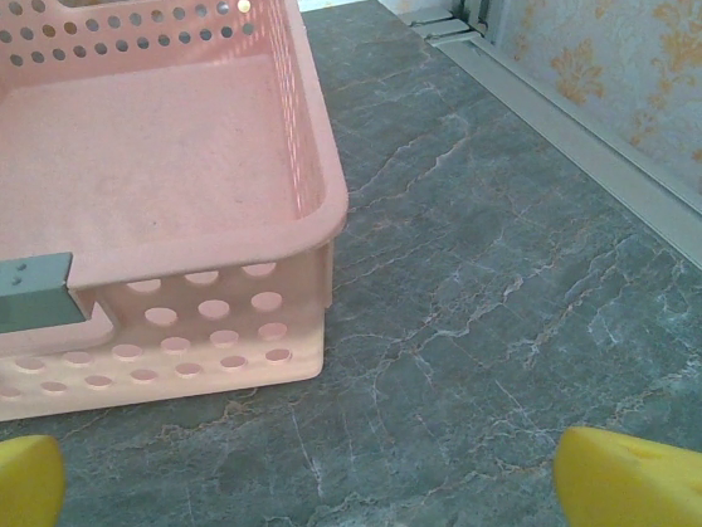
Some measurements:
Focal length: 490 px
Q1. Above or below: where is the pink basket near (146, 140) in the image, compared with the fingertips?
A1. Above.

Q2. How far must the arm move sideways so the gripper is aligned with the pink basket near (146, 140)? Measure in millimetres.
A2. Left by 94 mm.

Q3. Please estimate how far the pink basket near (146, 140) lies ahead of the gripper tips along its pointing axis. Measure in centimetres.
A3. About 22.7 cm.

